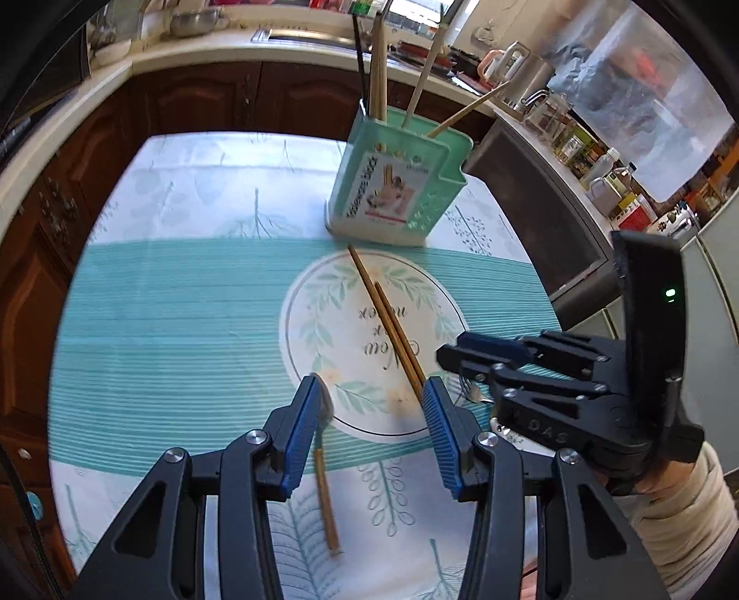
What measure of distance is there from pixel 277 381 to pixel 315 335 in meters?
0.059

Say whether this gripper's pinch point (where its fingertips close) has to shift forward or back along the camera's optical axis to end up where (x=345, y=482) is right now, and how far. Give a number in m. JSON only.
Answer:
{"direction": "forward", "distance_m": 0.087}

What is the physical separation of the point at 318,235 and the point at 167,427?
0.267m

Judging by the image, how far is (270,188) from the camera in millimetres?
347

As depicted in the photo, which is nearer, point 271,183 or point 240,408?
point 240,408

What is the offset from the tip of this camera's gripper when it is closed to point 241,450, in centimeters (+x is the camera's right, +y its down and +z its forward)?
(-3.6, 0.5, -6.1)

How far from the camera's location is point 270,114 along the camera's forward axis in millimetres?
617

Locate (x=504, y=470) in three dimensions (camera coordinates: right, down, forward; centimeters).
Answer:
(3.7, 4.2, 6.2)

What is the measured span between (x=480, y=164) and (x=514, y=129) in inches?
8.25

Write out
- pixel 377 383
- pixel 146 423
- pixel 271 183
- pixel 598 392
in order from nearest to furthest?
pixel 598 392
pixel 146 423
pixel 377 383
pixel 271 183

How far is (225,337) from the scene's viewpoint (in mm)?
241

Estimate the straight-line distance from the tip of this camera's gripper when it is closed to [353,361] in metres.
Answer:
0.145

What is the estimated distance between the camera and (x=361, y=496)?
0.704ft

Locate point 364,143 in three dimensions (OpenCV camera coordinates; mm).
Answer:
(-2, -161, 236)

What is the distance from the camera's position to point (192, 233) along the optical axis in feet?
0.909

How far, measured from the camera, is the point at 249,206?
1.051 ft

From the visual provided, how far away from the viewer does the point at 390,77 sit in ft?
1.968

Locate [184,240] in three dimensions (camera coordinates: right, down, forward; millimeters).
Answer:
(-209, -83, 269)

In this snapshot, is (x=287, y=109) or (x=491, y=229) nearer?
(x=491, y=229)

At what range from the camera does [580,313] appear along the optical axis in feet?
2.144

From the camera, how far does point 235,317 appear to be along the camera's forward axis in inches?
9.98

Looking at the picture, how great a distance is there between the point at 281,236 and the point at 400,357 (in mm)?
192

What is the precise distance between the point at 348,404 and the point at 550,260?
2.449 feet

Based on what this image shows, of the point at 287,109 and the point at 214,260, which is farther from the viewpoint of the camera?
the point at 287,109

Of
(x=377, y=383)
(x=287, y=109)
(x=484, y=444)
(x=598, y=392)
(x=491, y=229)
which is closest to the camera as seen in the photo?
(x=484, y=444)

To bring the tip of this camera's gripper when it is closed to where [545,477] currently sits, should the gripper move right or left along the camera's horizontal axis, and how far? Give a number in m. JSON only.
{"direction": "right", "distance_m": 0.051}

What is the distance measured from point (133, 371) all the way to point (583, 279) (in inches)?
35.58
